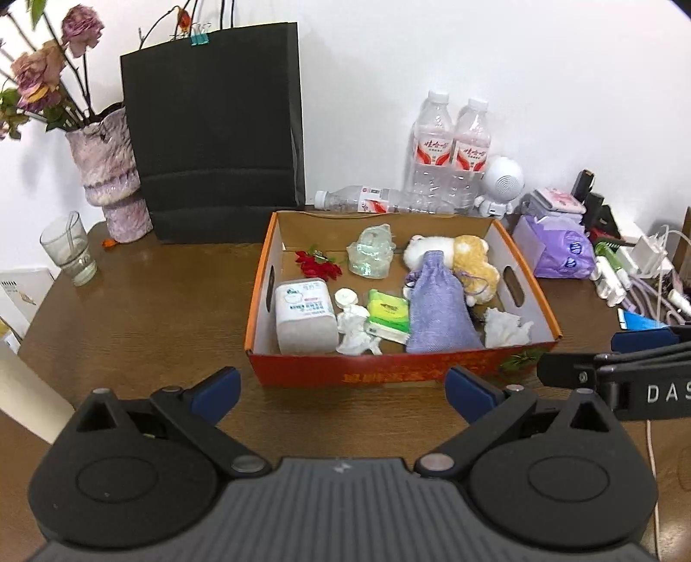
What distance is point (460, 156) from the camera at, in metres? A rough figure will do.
About 0.46 metres
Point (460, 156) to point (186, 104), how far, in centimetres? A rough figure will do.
About 42 centimetres
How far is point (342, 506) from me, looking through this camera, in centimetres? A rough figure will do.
About 5 centimetres
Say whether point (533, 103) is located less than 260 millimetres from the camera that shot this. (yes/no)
No
